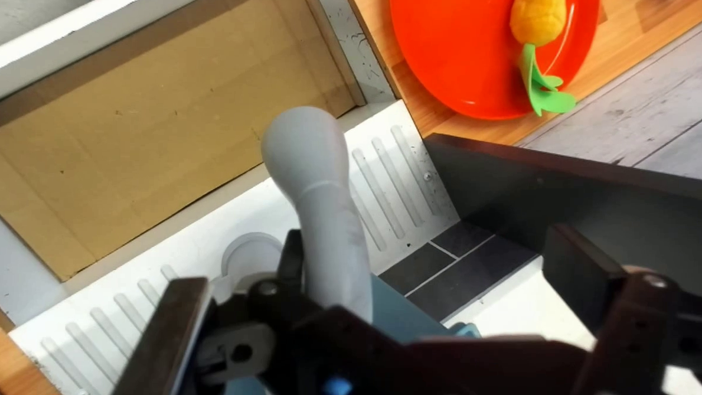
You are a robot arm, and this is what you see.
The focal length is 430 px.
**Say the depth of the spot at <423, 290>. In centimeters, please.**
30.6 cm

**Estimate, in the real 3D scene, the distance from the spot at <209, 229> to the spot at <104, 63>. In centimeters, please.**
17.1 cm

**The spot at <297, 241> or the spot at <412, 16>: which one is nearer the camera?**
the spot at <297, 241>

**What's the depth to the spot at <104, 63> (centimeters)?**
35.9 cm

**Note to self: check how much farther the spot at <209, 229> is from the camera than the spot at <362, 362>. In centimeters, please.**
24.1 cm

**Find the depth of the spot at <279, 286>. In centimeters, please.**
11.4 cm

